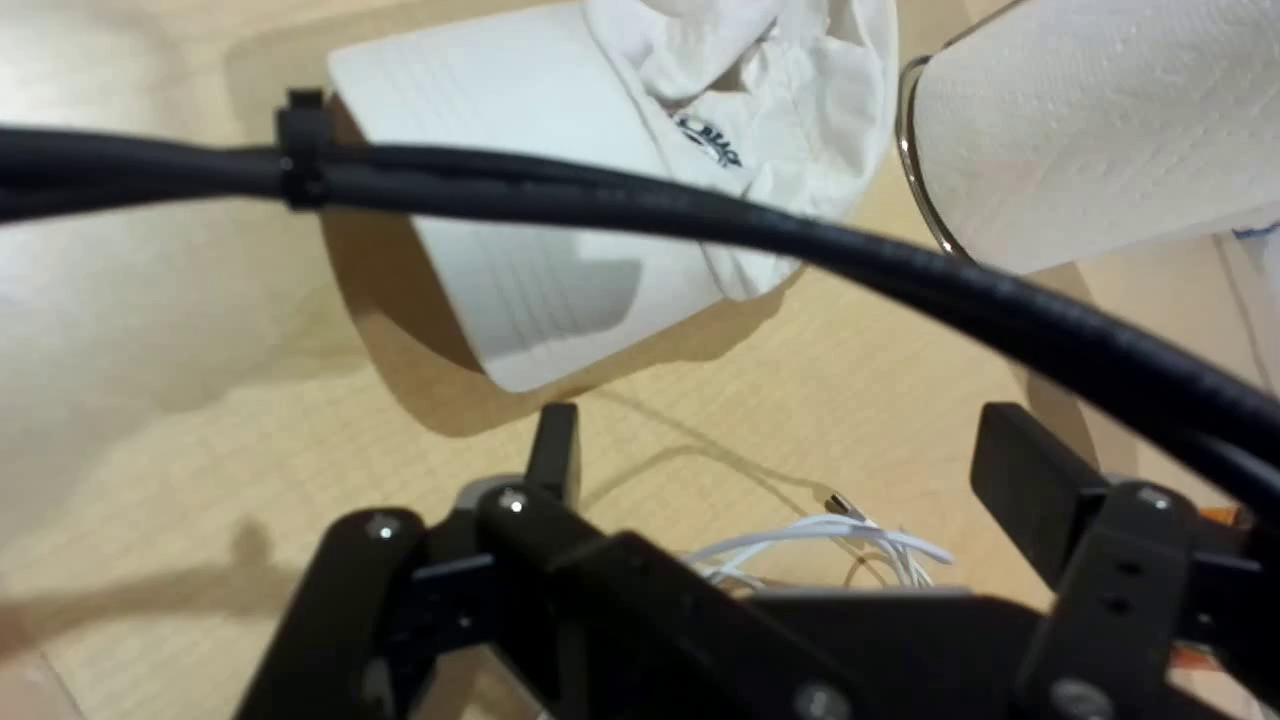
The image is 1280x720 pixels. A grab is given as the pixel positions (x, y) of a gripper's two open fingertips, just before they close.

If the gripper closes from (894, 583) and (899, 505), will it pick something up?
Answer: Yes

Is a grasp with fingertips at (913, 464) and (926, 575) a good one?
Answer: No

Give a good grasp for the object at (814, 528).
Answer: [[804, 466], [820, 595]]

